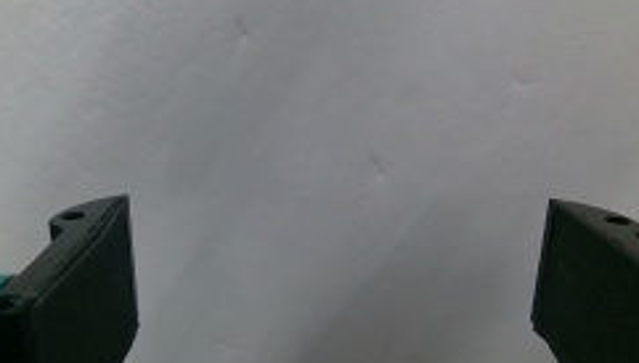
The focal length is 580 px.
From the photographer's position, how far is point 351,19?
0.428ft

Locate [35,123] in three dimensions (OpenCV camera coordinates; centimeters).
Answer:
(-7.2, -1.5, 14.2)

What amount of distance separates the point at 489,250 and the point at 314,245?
0.040 metres

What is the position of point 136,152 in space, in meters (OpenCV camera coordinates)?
(-0.045, -0.007, 0.140)

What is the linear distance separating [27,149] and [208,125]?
4.9cm

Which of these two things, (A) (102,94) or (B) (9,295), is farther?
(A) (102,94)

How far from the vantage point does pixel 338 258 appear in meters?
0.138

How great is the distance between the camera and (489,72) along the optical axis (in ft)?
0.422

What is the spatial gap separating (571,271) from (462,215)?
40mm

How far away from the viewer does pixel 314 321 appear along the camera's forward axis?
14.1cm

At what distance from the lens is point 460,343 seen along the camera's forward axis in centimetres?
13.8

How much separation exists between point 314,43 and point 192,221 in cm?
5.2

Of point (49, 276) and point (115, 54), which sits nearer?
point (49, 276)

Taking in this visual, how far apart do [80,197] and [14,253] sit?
0.026m

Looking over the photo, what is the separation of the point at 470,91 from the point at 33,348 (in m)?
0.101

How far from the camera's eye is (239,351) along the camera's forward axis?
0.144m

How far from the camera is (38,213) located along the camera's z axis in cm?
14.6

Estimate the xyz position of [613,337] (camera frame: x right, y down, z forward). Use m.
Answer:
(0.042, 0.022, 0.084)

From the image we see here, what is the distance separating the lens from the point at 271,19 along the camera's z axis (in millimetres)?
132

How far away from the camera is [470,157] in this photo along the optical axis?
131mm
